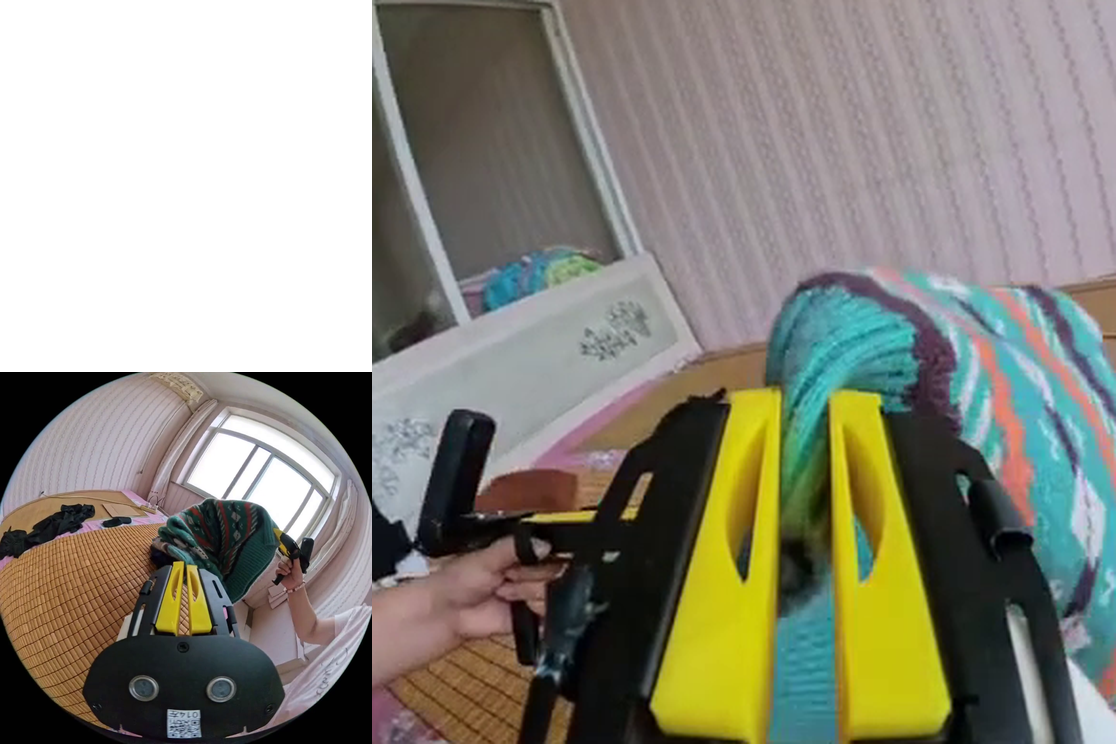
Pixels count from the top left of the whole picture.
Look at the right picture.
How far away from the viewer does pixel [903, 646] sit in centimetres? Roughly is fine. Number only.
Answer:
6
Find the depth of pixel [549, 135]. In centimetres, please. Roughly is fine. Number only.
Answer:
252
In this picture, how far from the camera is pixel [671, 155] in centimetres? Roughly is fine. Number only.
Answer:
246
